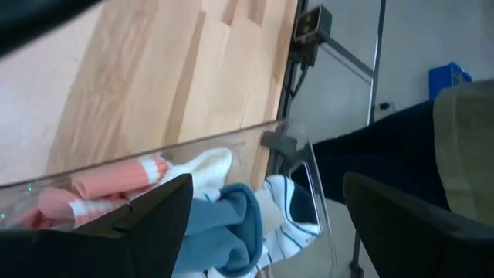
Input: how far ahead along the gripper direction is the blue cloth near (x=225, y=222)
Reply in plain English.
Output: Projected onto the approach axis, the distance from the fingertips to the blue cloth near (x=225, y=222) comes to 5.8 centimetres.
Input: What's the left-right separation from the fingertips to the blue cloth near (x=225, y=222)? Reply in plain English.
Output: Lining my fingers up with the blue cloth near (x=225, y=222) takes a sideways move of 2.8 centimetres to the left.
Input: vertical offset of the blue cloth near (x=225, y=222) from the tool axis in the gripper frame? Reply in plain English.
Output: According to the wrist camera, the blue cloth near (x=225, y=222) sits relative to the claw's center line at 6.5 centimetres down.
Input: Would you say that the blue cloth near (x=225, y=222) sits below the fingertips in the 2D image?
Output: Yes.
